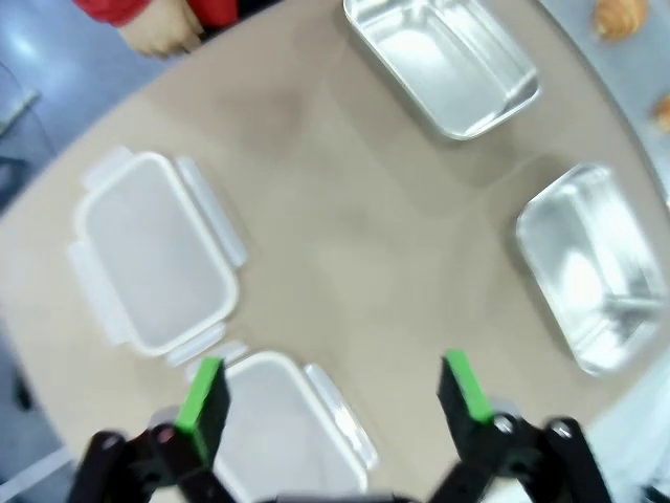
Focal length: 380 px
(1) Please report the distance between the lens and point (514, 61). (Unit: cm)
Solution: 31 cm
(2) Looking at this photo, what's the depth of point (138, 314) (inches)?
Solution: 13 in
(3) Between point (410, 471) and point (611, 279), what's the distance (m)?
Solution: 0.30 m
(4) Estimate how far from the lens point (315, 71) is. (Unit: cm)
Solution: 35 cm
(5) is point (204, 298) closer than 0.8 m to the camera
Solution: Yes
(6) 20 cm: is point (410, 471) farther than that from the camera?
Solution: Yes
